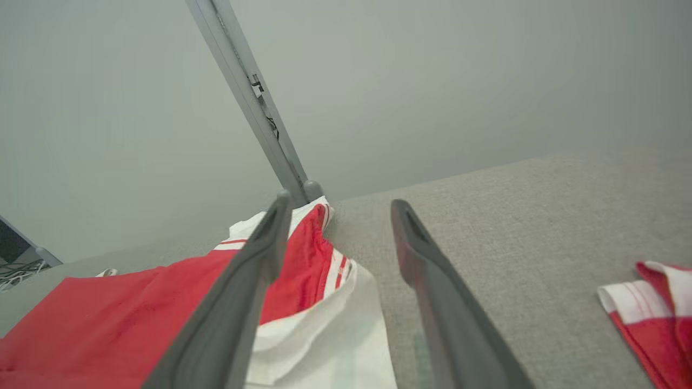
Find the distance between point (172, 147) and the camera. 612 millimeters
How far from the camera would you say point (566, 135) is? 538 millimeters
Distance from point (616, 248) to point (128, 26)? 747 millimeters
